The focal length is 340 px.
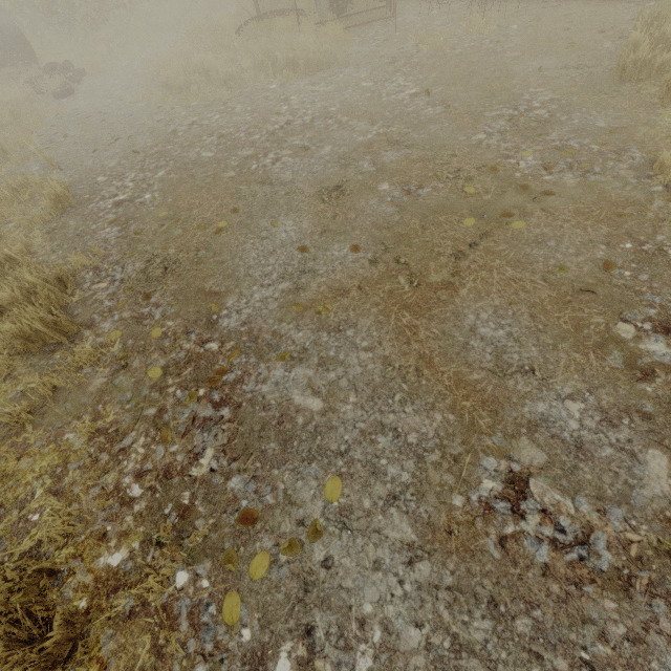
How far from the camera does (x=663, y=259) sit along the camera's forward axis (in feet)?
8.87

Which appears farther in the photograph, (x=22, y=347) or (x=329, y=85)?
(x=329, y=85)

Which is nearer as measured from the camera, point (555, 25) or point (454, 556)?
point (454, 556)

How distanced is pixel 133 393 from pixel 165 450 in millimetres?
674

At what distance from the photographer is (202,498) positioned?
219 centimetres

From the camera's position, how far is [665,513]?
1739 millimetres

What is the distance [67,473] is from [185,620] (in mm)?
1427

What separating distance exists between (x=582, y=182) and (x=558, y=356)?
89.1 inches

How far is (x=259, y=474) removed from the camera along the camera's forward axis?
2221 millimetres

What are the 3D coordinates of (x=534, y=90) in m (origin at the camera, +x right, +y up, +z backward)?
(2.90, 3.57, -4.90)

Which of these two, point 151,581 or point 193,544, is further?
point 193,544

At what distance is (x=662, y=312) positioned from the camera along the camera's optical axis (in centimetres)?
242

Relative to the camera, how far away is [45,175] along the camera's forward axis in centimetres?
597

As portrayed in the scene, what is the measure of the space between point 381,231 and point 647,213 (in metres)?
2.40

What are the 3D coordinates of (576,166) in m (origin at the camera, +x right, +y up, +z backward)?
(2.61, 1.84, -3.64)

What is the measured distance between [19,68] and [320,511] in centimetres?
1760

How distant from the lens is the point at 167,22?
14.1 meters

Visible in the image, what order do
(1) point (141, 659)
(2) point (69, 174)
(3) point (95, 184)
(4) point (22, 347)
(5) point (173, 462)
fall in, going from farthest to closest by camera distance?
1. (2) point (69, 174)
2. (3) point (95, 184)
3. (4) point (22, 347)
4. (5) point (173, 462)
5. (1) point (141, 659)

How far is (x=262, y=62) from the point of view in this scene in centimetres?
755

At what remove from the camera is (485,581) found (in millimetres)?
1699

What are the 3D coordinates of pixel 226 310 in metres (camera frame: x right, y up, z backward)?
(-1.04, 0.24, -3.21)

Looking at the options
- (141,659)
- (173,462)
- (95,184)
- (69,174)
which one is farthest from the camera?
(69,174)

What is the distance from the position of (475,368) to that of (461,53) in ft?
22.7
